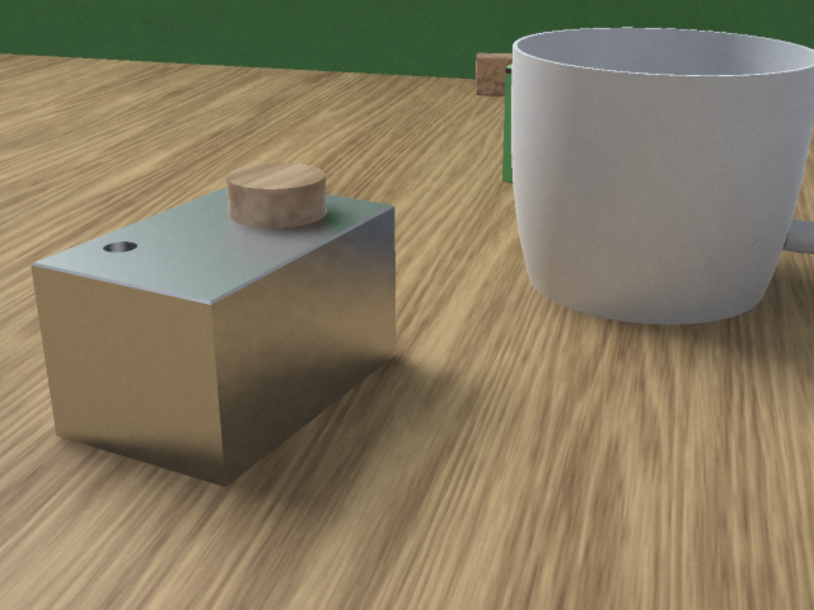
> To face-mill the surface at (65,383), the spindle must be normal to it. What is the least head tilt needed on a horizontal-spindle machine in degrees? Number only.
0
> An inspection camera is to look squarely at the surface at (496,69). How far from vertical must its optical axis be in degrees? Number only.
90
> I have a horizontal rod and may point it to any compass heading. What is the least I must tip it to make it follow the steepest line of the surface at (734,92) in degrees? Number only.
90
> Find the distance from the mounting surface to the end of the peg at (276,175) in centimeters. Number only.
1
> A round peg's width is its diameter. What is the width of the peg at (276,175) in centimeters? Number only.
2
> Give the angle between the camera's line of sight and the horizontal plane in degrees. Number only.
22
